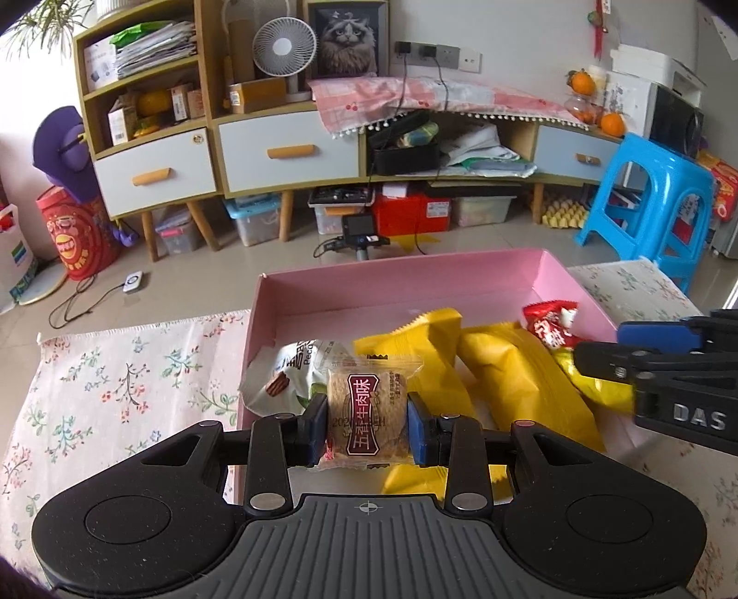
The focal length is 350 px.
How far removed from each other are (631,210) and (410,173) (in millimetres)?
929

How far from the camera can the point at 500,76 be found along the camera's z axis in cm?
96.4

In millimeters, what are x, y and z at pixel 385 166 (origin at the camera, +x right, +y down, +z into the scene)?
(43, -417, 880)

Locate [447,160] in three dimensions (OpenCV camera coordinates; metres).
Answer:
(0.226, -0.460, 0.911)

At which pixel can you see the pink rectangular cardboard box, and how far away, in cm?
(401, 277), 27.9 cm

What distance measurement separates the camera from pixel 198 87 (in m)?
0.756

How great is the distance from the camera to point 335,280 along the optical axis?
0.272m

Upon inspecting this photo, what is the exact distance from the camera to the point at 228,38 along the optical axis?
0.653 metres

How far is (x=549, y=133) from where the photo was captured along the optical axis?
862 mm

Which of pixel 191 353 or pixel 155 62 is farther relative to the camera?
pixel 155 62

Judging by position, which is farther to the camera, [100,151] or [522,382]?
[100,151]

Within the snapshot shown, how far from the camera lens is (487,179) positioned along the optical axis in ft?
3.091

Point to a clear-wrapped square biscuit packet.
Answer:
[368,410]

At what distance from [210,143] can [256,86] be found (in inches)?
7.59

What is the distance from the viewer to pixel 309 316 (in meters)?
0.282

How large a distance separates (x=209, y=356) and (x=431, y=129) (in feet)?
2.703

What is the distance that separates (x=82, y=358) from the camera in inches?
9.65

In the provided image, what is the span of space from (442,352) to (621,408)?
4.40 inches

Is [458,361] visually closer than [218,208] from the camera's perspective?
Yes
